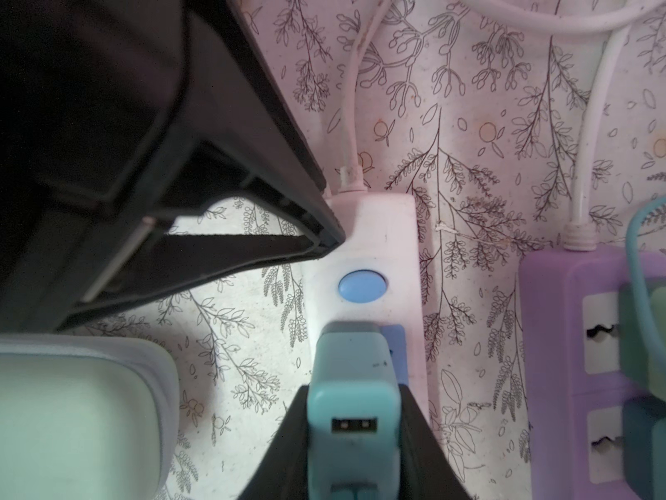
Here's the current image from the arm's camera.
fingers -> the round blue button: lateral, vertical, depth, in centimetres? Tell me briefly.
Roughly 0.5 cm right, 2.2 cm up and 3.3 cm forward.

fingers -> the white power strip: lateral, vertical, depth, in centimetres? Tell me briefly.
Roughly 0.8 cm right, 3.9 cm up and 4.3 cm forward.

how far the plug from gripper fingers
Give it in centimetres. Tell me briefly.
2.2 cm in a straight line.

